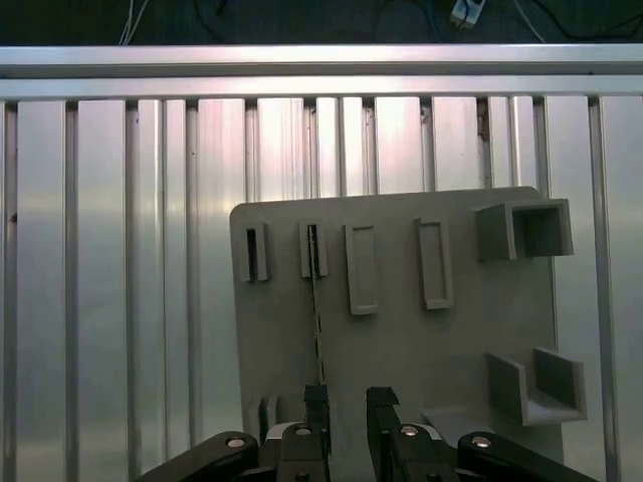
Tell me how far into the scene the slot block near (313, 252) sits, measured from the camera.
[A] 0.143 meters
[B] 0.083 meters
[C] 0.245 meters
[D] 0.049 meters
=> [C]
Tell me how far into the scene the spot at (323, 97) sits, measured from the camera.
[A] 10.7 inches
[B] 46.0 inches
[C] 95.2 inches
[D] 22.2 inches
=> [A]
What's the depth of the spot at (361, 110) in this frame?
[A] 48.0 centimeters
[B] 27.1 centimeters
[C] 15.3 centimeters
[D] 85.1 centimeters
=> [B]
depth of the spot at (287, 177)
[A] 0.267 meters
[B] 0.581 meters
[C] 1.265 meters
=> [A]
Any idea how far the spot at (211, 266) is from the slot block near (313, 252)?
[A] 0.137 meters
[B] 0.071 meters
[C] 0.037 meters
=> [B]
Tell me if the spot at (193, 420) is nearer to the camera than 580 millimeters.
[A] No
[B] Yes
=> [B]
